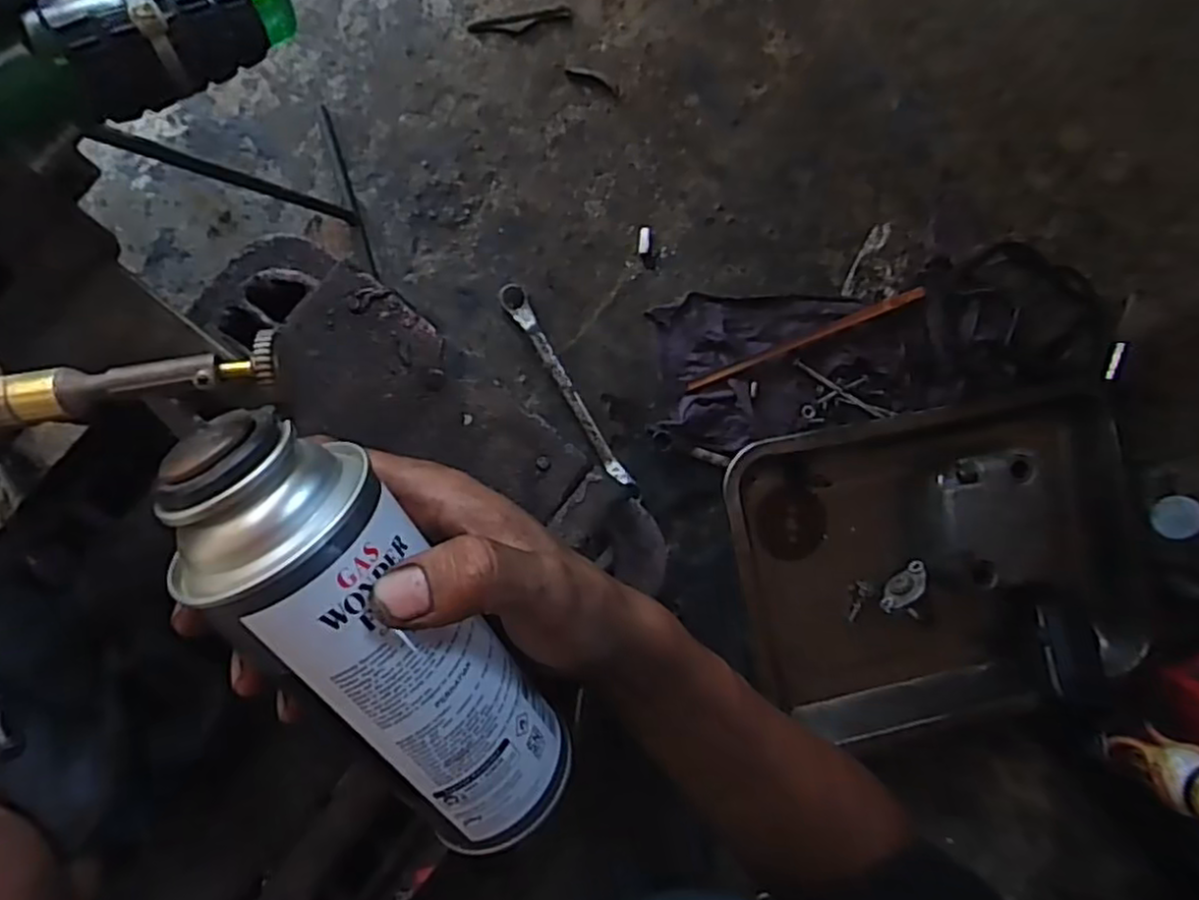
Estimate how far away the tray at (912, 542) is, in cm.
60.1
